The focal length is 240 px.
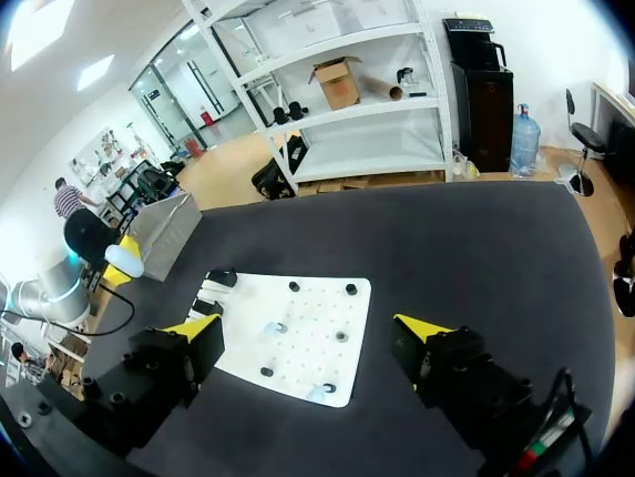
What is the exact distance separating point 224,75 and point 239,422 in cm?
399.8

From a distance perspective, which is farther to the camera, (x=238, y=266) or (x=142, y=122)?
(x=142, y=122)

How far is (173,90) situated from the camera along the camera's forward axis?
9.671 ft

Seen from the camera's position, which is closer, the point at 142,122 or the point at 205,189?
the point at 205,189

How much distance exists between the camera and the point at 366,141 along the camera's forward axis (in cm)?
168.0

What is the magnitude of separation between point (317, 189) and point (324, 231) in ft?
4.494

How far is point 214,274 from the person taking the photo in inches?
14.34

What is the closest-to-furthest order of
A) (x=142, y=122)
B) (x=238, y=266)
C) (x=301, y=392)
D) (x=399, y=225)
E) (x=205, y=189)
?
(x=301, y=392)
(x=399, y=225)
(x=238, y=266)
(x=205, y=189)
(x=142, y=122)

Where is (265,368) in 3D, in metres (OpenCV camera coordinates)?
(-0.061, 0.154, 0.241)

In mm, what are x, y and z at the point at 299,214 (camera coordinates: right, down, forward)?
(-32, -44, 428)

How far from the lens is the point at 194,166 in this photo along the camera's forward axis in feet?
11.892

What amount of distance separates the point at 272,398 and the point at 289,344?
0.075m

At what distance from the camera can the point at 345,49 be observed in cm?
117.2

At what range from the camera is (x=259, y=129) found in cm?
141.3

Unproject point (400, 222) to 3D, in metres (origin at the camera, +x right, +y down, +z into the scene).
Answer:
(0.123, -0.024, 0.334)

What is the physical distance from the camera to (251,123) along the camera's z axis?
3.477m

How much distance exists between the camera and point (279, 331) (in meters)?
0.276

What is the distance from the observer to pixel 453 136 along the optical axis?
1.434 meters

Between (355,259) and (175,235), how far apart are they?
438 mm

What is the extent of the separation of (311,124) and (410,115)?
2.650 ft

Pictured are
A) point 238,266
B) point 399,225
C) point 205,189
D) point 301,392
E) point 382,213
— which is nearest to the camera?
point 301,392

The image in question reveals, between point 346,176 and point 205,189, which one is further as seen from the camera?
point 205,189

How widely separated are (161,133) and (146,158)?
0.552 m
